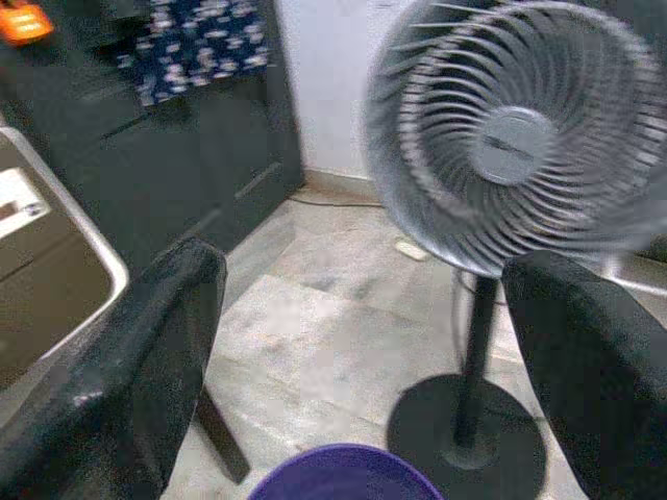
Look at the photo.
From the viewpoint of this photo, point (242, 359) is 100 cm away.
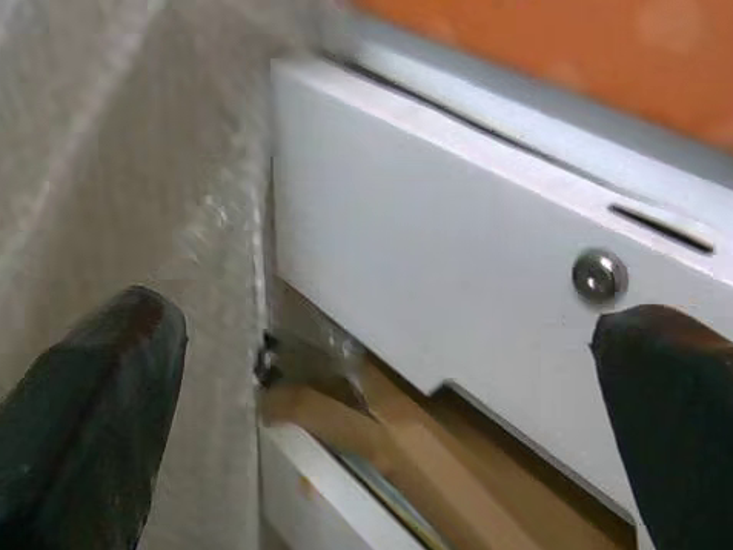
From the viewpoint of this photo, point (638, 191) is 22 cm away.
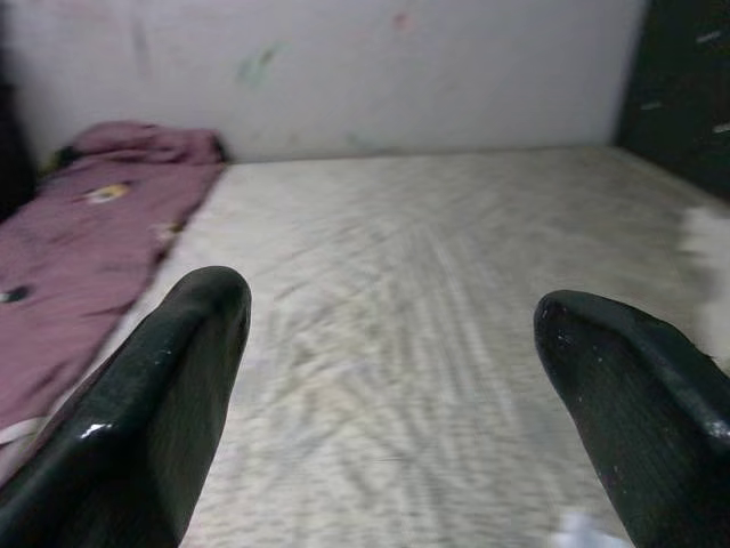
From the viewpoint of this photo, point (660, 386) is 6 cm away.
